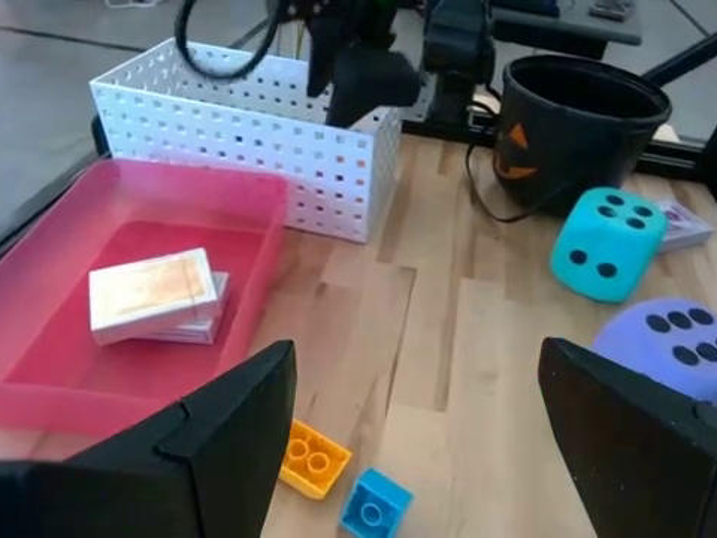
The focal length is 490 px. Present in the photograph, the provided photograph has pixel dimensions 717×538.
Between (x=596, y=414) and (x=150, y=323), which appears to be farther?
(x=150, y=323)

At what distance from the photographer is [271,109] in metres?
0.588

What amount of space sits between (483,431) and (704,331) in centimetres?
17.1

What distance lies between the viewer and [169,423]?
0.068m

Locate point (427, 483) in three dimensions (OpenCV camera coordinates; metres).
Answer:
(0.047, 0.144, 0.322)

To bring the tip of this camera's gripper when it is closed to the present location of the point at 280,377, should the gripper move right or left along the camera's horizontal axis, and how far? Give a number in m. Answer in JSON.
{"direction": "left", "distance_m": 0.029}

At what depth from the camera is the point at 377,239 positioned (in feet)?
1.674

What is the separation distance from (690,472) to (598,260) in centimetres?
41.5

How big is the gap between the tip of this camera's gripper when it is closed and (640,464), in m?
0.048

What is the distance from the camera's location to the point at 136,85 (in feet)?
1.720

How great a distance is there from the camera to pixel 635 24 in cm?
99.5

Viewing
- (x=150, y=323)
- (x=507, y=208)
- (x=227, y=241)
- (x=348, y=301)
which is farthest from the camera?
(x=507, y=208)

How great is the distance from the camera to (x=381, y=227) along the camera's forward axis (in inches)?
20.72

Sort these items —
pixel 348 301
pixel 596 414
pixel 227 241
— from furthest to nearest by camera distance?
pixel 227 241 > pixel 348 301 > pixel 596 414

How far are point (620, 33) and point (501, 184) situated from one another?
2.145ft

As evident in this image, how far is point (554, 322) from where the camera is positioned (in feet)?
1.434

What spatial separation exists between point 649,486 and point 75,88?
3356 millimetres

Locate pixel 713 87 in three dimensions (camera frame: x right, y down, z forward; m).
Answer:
(1.808, -0.926, 2.378)

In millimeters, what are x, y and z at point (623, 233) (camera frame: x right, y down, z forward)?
(233, -31, 414)

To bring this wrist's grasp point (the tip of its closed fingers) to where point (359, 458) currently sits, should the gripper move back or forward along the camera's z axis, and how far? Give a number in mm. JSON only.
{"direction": "forward", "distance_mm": 224}

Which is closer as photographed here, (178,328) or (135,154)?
(178,328)

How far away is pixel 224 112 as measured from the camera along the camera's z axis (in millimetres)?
446

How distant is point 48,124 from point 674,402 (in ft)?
9.819

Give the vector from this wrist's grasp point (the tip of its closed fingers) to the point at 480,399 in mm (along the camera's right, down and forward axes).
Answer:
(80, 82, 263)

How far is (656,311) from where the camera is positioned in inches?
13.38

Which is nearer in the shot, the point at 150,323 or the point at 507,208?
the point at 150,323

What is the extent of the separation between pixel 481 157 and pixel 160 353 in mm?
471
